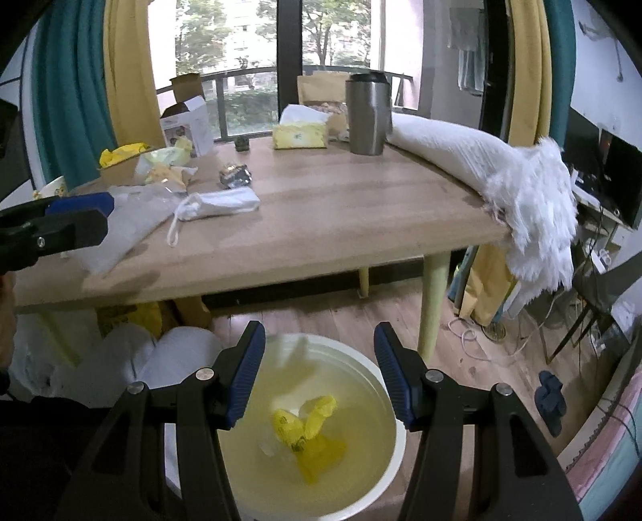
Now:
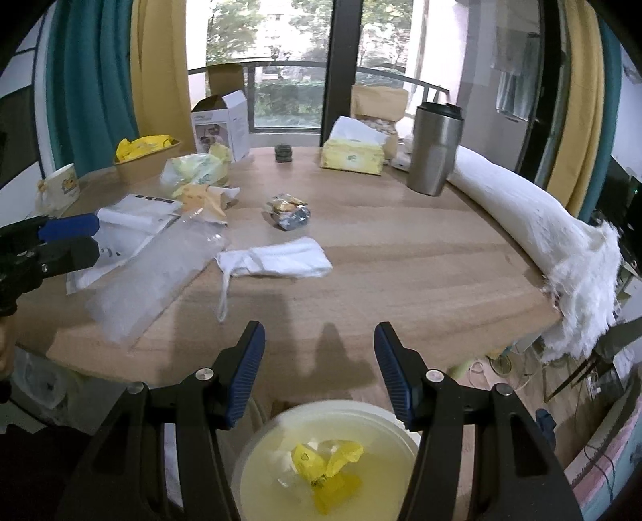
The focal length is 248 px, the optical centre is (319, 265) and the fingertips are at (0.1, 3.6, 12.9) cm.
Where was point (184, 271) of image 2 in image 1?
[149, 223]
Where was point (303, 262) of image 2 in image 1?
[236, 198]
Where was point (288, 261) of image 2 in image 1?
[224, 199]
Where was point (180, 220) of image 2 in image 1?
[148, 190]
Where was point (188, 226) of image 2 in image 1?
[154, 193]
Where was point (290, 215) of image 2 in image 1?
[234, 175]
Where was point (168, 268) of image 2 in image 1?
[137, 222]
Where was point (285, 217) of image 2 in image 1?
[229, 178]
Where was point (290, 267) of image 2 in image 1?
[225, 202]
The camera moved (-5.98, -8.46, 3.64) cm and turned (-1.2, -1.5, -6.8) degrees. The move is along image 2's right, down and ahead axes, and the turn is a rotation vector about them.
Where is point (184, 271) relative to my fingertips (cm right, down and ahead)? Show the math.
Same point in image 1: (149, 223)
Lens distortion: too large to triangulate
Depth ≈ 21.1 cm
Right of the camera ≈ -12.8 cm
Down from the camera ≈ 0.6 cm
From the fingertips = (right, down, depth) − fingertips = (-12.8, 0.6, 21.1) − (0.1, 3.6, 12.9) = (-12.9, -3.0, 8.2) cm
If I closed now, would that point be between the fingertips? no
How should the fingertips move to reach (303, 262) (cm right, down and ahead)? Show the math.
Same point in image 1: (236, 198)
Lens distortion: too large to triangulate
Depth ≈ 21.6 cm
Right of the camera = (x − centre x) × depth / focal length = (303 − 319) × 21.6 / 248 = -1.4 cm
Down from the camera = (y − centre y) × depth / focal length = (262 − 265) × 21.6 / 248 = -0.3 cm
From the fingertips = (right, down, depth) − fingertips = (-1.4, -0.3, 21.6) − (0.1, 3.6, 12.9) = (-1.5, -3.9, 8.7) cm
If I closed now, would that point be between the fingertips? no
